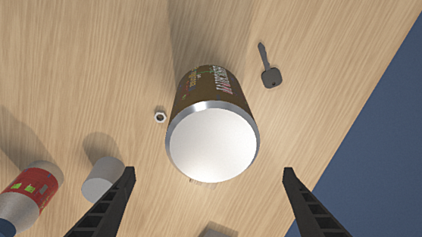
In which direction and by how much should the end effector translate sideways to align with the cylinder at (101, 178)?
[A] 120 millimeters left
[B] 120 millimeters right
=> [A] 120 millimeters left
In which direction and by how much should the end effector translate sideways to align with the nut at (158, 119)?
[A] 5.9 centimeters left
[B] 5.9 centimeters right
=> [A] 5.9 centimeters left
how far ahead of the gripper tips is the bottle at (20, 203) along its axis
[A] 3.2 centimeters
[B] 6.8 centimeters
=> [B] 6.8 centimeters
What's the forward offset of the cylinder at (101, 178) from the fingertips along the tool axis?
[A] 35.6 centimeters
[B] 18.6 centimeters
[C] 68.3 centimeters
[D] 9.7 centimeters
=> [D] 9.7 centimeters
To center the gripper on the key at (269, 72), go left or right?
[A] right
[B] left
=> [A] right
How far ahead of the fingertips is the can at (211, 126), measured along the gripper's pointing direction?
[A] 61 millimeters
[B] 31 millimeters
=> [B] 31 millimeters
